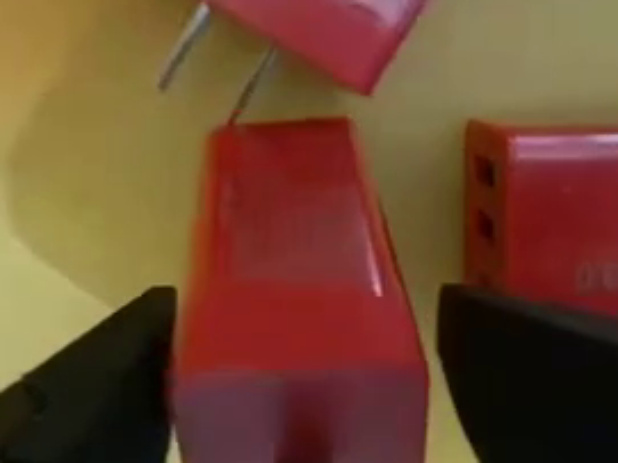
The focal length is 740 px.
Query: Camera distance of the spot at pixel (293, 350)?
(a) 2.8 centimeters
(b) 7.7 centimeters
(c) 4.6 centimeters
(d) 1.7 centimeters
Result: b
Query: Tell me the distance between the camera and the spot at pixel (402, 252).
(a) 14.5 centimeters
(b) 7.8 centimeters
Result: a
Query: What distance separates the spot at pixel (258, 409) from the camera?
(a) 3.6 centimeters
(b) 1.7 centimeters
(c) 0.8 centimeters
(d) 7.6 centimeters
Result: d
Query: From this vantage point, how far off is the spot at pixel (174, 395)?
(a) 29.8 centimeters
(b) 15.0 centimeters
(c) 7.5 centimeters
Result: c
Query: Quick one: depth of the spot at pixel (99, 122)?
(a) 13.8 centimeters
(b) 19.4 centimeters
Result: a
